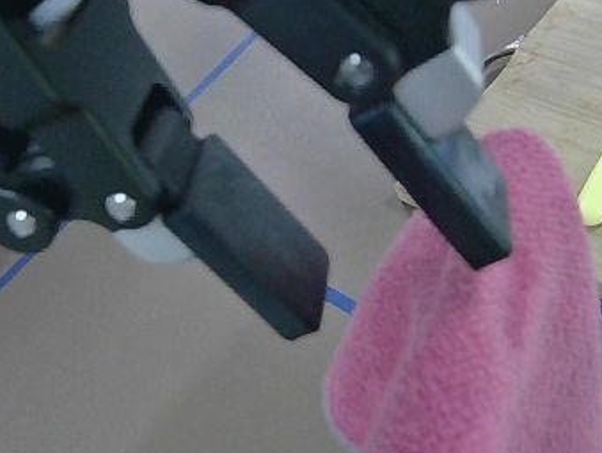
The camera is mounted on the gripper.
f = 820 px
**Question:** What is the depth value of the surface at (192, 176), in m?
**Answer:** 0.139 m

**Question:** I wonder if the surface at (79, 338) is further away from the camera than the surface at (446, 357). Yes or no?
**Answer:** yes

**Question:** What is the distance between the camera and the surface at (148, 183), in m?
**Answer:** 0.131 m

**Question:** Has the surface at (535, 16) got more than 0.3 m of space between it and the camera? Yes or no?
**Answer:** yes

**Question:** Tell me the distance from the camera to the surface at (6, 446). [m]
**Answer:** 0.559 m

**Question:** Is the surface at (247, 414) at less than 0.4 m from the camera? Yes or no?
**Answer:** no

